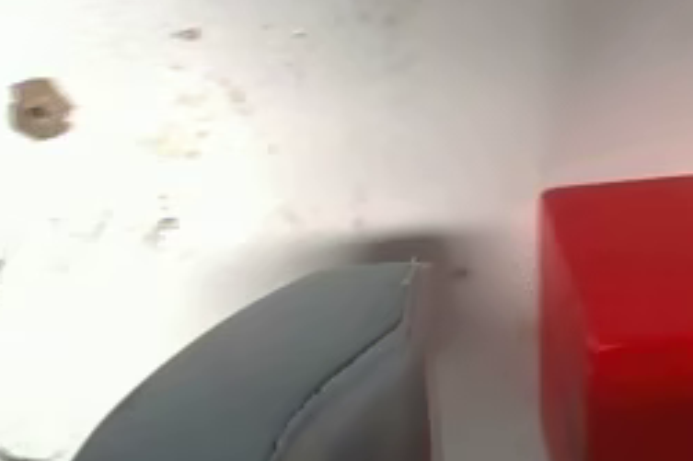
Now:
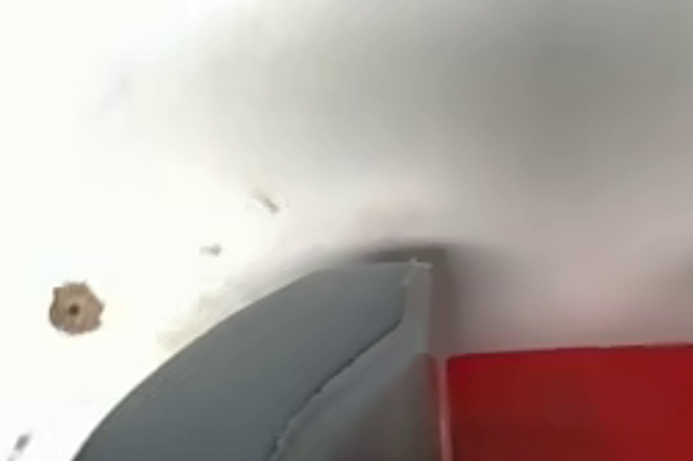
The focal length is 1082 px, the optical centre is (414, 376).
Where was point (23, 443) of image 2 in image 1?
out of view
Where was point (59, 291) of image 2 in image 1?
[18, 89]
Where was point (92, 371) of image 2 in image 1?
[64, 184]
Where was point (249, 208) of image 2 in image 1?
out of view
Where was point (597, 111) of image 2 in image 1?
out of view
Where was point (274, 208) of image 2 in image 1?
out of view
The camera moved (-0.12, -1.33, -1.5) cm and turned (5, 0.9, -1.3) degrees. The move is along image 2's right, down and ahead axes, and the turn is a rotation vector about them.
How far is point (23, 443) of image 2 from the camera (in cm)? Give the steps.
Same point in image 1: out of view, so can't triangulate
Estimated depth ≈ 16.6 cm
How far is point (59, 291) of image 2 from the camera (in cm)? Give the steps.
Same point in image 1: (18, 89)
Lens distortion: small
With the camera's turn undone = (18, 89) rotated by (-5, -0.9, 1.3) degrees = (12, 178)
Parallax in y = 178 - 291 = -113 px
Pixels from centre = 178 - 376 = -198 px
Depth = (focal length × move down - pixels from centre × move ahead) / parallax = (1082 × (-1.33) - (-198) × (-1.5)) / (-113) = (-1439.06 - 297) / (-113) = -1736.06 / (-113) = 15.4 cm
